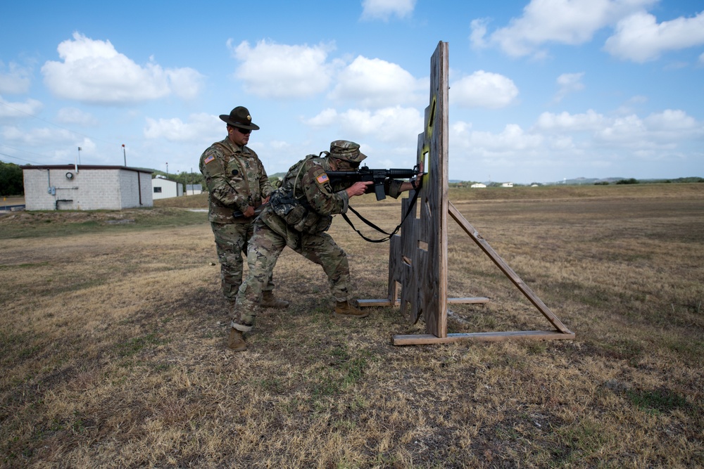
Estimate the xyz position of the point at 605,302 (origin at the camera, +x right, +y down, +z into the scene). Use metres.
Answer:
(3.60, 0.97, 5.86)

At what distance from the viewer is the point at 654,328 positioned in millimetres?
4801

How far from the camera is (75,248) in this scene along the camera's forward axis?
40.0 ft

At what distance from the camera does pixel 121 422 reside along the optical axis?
112 inches

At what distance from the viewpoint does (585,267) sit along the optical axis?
26.5 feet

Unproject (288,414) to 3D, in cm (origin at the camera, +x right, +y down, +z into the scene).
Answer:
(-45, 128, 292)

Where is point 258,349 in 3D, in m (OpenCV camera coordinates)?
(-0.92, 1.13, 4.06)

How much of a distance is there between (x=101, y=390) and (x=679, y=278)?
833 cm

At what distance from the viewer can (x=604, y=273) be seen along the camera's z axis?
750cm

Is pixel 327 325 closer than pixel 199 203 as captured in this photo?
Yes

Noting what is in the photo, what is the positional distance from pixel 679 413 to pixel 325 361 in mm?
2657

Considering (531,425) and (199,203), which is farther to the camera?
(199,203)

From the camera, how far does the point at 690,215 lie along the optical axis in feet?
60.5

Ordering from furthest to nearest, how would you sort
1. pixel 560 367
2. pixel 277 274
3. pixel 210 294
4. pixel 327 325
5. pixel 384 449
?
pixel 277 274 → pixel 210 294 → pixel 327 325 → pixel 560 367 → pixel 384 449

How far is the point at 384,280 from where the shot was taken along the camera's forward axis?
7.09 meters

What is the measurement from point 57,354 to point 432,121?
4345 millimetres

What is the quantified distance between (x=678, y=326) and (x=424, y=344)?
10.6ft

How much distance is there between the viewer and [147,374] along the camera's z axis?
3.52 meters

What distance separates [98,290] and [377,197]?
198 inches

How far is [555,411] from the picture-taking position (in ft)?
9.60

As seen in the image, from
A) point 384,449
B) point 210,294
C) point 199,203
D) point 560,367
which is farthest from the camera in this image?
point 199,203

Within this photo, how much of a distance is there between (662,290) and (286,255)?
7234 millimetres

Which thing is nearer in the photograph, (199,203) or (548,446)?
(548,446)
